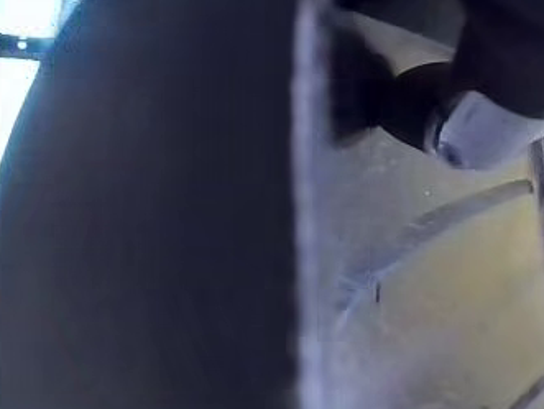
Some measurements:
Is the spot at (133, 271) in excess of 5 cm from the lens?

Yes

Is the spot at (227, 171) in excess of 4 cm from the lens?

Yes

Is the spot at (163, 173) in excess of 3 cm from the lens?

Yes

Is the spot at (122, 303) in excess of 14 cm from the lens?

No

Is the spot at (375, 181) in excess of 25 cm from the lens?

No

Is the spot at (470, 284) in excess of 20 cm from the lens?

No

